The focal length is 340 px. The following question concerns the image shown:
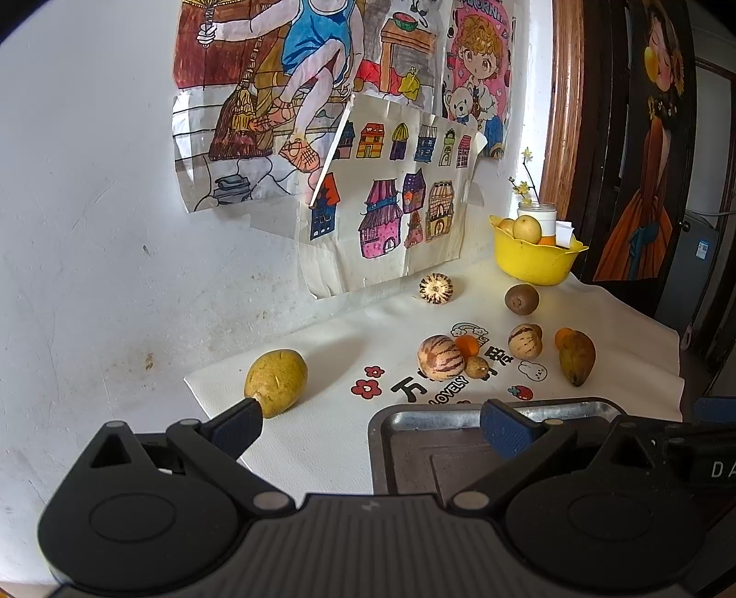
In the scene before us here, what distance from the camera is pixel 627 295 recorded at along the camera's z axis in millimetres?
1072

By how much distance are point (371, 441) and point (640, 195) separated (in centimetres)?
119.3

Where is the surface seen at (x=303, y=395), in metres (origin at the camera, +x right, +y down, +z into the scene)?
(-0.069, 0.078, 0.341)

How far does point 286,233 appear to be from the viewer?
37.7 cm

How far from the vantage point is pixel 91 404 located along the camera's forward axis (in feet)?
0.882

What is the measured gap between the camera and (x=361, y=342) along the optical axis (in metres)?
0.432

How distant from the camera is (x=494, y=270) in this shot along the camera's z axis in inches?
26.77

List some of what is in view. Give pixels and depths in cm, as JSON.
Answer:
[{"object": "yellow mango", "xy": [276, 380], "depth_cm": 29.3}, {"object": "tray", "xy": [437, 414], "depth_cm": 31.0}]

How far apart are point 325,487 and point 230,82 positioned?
371 millimetres

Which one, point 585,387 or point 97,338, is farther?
point 585,387

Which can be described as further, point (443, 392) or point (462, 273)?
point (462, 273)

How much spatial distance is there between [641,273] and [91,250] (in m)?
1.564

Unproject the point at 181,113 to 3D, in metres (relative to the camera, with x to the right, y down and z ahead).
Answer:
(-0.170, -0.184, 0.229)

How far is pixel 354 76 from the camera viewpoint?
1.095 ft

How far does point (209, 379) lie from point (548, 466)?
1.136ft

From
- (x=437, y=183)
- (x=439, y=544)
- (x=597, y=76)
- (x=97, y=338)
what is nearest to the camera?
(x=439, y=544)

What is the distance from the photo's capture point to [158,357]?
31.8cm

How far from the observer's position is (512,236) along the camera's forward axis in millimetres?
628
